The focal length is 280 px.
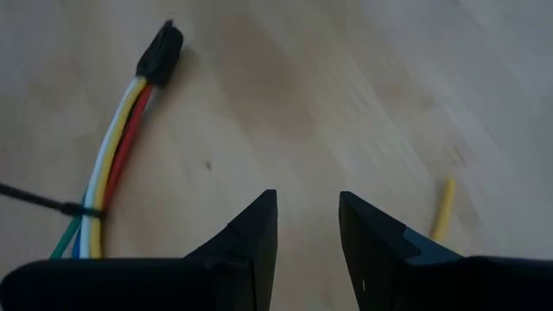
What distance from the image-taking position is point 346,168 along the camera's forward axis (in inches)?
6.68

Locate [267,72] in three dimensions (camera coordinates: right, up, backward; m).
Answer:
(-0.007, 0.059, -0.196)

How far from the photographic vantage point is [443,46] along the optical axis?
192 mm

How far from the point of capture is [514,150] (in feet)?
0.54

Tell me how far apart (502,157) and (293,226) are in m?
0.13

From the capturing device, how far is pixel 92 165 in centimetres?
18.2

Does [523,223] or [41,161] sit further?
[41,161]

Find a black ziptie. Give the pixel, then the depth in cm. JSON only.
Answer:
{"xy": [52, 206], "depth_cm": 17.4}

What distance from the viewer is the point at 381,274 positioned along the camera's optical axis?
0.224 ft

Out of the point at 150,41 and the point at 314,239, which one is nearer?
the point at 314,239

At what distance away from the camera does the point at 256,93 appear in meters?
0.19

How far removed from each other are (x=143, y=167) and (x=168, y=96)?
0.05 meters

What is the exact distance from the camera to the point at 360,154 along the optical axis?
17.2cm

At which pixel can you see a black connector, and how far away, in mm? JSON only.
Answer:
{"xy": [162, 49], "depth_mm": 185}

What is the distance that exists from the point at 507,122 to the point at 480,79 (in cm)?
3.3

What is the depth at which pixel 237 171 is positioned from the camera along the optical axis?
6.87 inches

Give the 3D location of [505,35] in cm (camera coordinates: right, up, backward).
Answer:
(15.7, 8.3, -19.1)

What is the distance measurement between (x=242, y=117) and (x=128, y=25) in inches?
4.85

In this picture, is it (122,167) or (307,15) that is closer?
(122,167)
